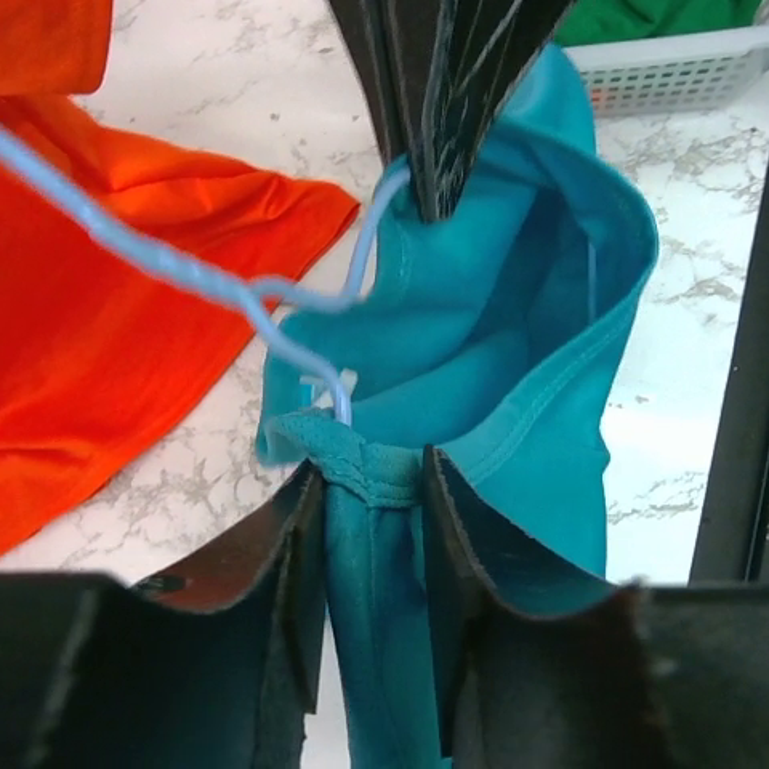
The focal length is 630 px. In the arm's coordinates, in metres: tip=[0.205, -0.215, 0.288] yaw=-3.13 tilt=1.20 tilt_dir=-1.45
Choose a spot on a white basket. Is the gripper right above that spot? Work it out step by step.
White basket: at (680, 72)
Going straight down, the gripper lands at: (377, 465)
Offset right in the picture ≈ 0.135 m
Offset up in the picture ≈ 0.277 m
Picture right, in the arm's axes = (cos(yaw), sin(yaw)) = (cos(-3.13), sin(-3.13)) = (-1.000, -0.012)
Picture up, in the arm's axes = (-sin(yaw), cos(yaw)) = (0.012, -1.000)
Move = offset right × picture right + offset up × picture up = 0.135 × (-1.000, -0.012) + 0.277 × (0.012, -1.000) = (-0.132, -0.279) m
Goal = tip + move = (0.205, -0.215) + (-0.132, -0.279) = (0.073, -0.494) m
Length of the move = √((-0.132)² + (-0.279)²) = 0.309 m
Lined up (within 0.02 m)? 0.309 ≥ 0.02, so no
